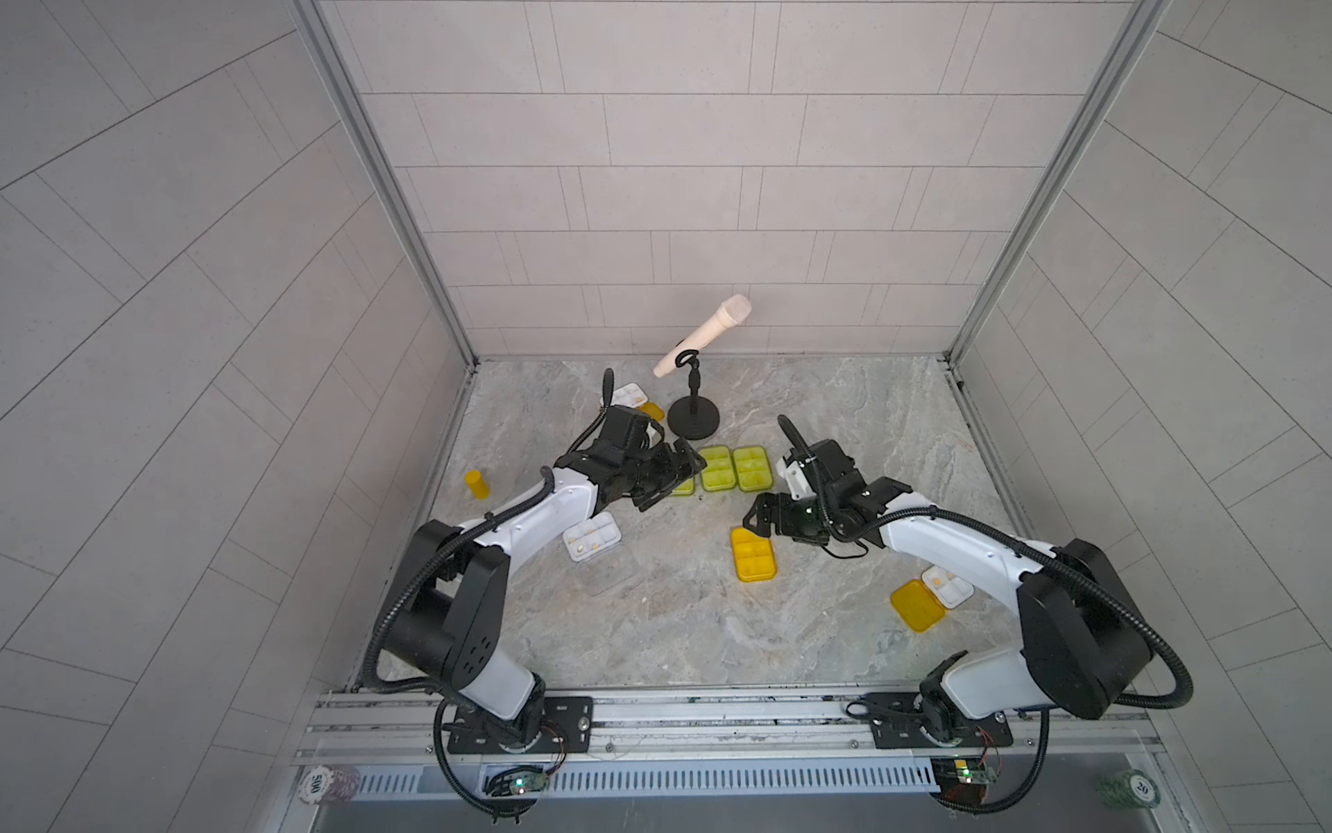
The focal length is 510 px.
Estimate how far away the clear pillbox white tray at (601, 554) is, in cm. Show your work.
Opposite edges: (578, 565), (624, 542)
Actual size ≈ 8.7 cm
Size in the image = √((624 − 578)² + (565 − 542)²) = 51 px
Depth = focal length × actual size ÷ size in the image = 510 × 8.7 ÷ 51 = 87.0 cm
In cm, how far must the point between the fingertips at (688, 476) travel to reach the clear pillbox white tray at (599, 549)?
20.6
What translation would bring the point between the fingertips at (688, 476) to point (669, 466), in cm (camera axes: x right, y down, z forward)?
-2.8, -3.1, -9.8
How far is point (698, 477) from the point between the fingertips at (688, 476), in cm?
12.4
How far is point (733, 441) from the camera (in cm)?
107.5
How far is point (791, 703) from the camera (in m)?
0.767
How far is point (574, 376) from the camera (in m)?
1.188
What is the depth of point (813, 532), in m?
0.758
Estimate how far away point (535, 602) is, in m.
0.855
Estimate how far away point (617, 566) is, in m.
0.899
